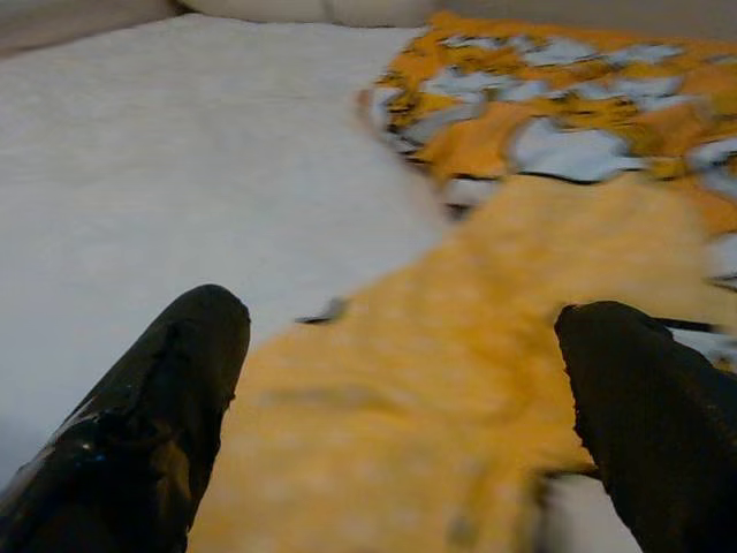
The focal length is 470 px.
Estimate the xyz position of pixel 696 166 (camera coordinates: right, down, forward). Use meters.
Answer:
(0.353, -0.115, 0.500)

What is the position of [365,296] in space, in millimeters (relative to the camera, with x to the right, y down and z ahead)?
(-1, 16, 329)

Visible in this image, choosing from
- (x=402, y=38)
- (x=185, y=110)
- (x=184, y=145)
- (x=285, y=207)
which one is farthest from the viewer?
(x=402, y=38)

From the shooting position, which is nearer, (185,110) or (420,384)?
(420,384)

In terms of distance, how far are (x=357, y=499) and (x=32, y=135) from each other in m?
0.641

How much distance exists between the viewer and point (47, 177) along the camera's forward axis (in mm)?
515

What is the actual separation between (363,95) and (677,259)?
50.0 centimetres

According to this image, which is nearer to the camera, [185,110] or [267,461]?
[267,461]

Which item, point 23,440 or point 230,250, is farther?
point 230,250

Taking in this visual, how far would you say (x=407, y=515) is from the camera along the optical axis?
0.723ft

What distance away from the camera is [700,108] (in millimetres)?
601

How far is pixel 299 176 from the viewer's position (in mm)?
512

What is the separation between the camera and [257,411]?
10.42 inches

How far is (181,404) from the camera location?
0.218ft

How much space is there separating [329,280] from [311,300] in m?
0.026

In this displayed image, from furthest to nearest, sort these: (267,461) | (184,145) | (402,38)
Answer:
(402,38) → (184,145) → (267,461)

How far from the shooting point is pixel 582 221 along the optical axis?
329 millimetres

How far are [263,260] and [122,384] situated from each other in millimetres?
337

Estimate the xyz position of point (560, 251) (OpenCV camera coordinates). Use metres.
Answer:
(0.129, -0.014, 0.312)

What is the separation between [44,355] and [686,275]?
422 millimetres

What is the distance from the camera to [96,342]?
33.0 centimetres

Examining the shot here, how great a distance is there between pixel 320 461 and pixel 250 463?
1.48 inches

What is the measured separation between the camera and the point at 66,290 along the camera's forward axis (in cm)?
37.1
